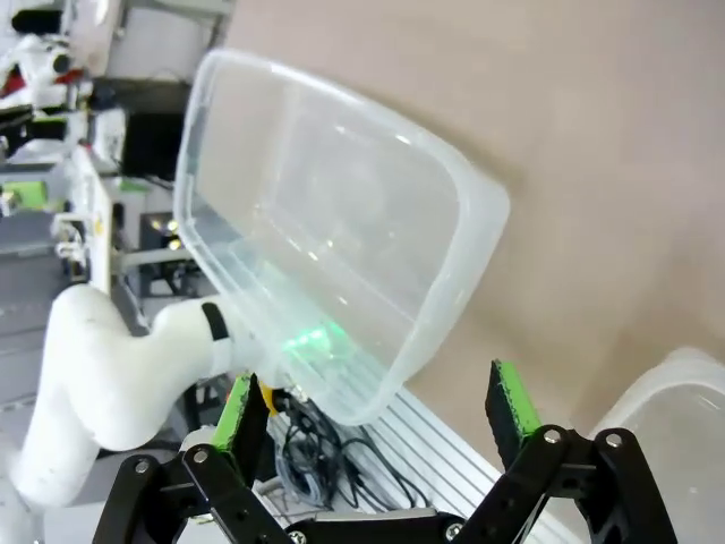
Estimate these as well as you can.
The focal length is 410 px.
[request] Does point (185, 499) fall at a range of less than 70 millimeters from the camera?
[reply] no
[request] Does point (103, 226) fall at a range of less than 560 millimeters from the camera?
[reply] no
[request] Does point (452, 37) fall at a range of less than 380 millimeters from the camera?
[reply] yes
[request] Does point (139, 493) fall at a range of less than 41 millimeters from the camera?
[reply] no
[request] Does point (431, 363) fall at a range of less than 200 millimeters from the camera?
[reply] no
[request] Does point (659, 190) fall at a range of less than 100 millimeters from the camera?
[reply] no
